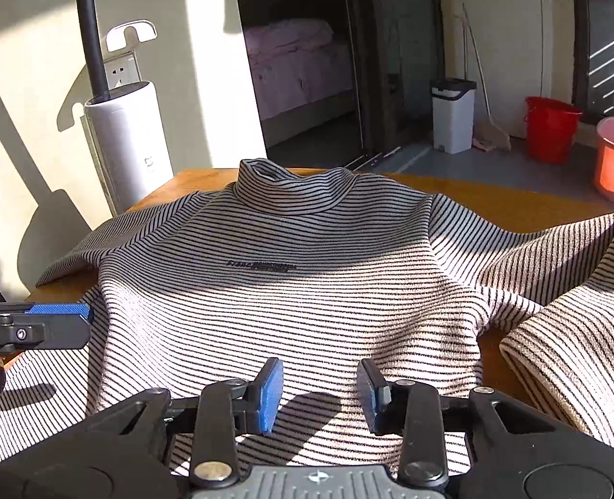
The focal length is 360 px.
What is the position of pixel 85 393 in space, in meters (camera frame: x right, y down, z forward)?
(-0.135, 0.083, 0.174)

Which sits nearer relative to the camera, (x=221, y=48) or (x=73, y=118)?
(x=73, y=118)

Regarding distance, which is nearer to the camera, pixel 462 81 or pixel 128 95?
pixel 128 95

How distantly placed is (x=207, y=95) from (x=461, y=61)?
1787 mm

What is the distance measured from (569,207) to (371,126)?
4.883 feet

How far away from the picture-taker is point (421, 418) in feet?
0.235

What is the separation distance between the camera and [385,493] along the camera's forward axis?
0.156 feet

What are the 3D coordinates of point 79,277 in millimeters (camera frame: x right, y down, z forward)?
(-233, 23, 313)

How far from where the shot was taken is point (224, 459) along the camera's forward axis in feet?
0.189

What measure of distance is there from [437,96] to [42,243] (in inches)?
73.65

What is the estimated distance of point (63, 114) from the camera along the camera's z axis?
525 millimetres

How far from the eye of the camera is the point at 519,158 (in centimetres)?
168.0

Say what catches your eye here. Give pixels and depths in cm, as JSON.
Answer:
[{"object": "white cylindrical appliance", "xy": [130, 143], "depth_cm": 42.8}, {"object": "white bin", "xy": [452, 115], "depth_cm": 169.8}, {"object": "wooden table", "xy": [506, 201], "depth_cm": 31.1}, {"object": "red bucket", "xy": [550, 127], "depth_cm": 148.8}]

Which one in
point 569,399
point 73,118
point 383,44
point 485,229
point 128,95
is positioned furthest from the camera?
point 383,44

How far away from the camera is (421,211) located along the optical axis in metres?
0.259

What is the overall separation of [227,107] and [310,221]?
67.7 cm

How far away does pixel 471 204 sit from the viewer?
1.026 feet

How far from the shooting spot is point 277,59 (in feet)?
5.635
